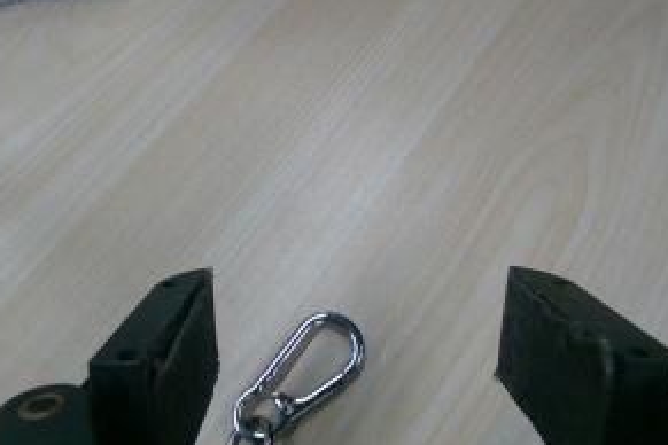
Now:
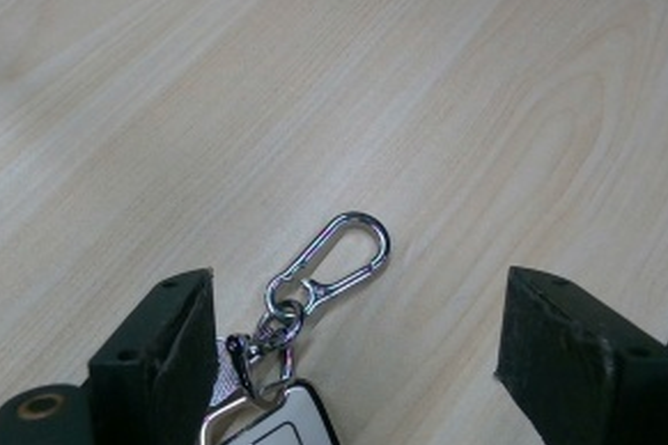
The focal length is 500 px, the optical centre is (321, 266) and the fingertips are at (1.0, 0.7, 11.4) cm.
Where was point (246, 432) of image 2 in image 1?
out of view
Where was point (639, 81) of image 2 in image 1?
[624, 144]
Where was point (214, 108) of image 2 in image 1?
[177, 195]
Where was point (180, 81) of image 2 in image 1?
[140, 164]
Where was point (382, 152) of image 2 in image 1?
[354, 238]
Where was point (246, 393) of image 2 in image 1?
out of view
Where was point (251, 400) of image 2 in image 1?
out of view
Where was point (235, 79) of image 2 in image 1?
[198, 159]
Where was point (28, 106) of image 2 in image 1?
out of view
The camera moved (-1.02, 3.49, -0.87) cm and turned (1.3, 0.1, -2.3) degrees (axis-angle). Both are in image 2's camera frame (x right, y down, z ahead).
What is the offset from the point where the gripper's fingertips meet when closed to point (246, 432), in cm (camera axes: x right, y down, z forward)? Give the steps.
Same point in image 1: out of view, so can't triangulate
Depth by eye ~ 12.5 cm
Right of the camera = (x - centre x) * depth / focal length = (246 - 321) * 12.5 / 500 = -1.9 cm
Down from the camera = (y - centre y) * depth / focal length = (432 - 266) * 12.5 / 500 = 4.2 cm
From the fingertips = (right, down, depth) - fingertips = (-1.9, 4.2, 12.5) - (1.0, 0.7, 11.4) = (-2.9, 3.5, 1.1) cm
If I closed now, would that point be between the fingertips? no
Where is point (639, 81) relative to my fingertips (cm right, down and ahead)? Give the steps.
Same point in image 1: (624, 144)
Lens distortion: small
With the camera's turn undone = (624, 144) rotated by (-1.3, -0.1, 2.3) degrees = (626, 168)
Disparity in y = 168 - 81 = 87 px
Pixels from centre = 168 - 266 = -98 px
Depth = (focal length * move down - pixels from centre * move ahead) / disparity = (500 * 3.49 - (-98) * (-0.87)) / 87 = (1745 - 85.26) / 87 = 1659.74 / 87 = 19.1 cm
Right of the camera = (x - centre x) * depth / focal length = (639 - 321) * 19.1 / 500 = 12.1 cm
Down from the camera = (y - centre y) * depth / focal length = (81 - 266) * 19.1 / 500 = -7.1 cm
From the fingertips = (right, down, depth) - fingertips = (12.1, -7.1, 19.1) - (1.0, 0.7, 11.4) = (11.1, -7.8, 7.7) cm
If I closed now, would that point be between the fingertips? no
